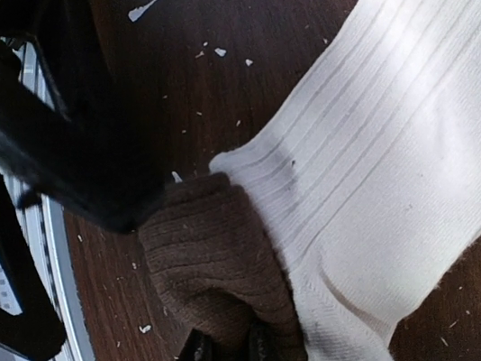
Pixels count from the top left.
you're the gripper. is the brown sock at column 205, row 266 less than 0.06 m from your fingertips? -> yes
